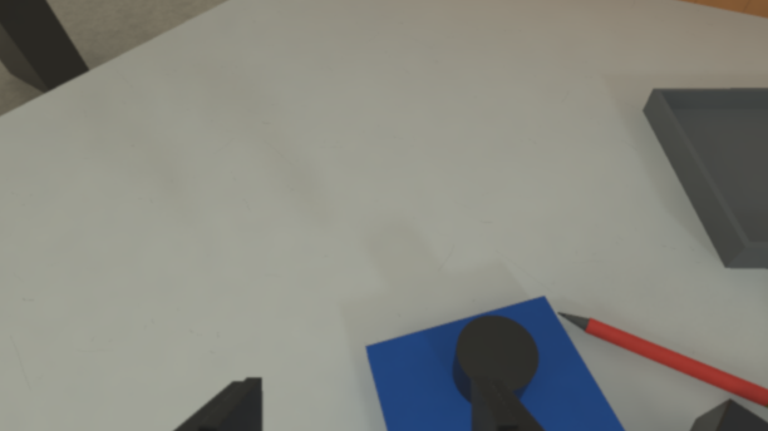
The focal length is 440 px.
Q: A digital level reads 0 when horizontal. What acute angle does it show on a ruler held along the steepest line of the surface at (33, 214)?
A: Approximately 0°.
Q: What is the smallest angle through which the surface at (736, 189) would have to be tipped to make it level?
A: Approximately 0°.
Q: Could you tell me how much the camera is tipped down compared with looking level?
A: Approximately 48°.
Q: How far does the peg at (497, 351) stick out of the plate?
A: Approximately 25 millimetres.
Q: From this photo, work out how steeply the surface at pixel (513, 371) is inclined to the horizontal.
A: Approximately 0°.
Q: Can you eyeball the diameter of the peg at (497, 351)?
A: Approximately 36 millimetres.
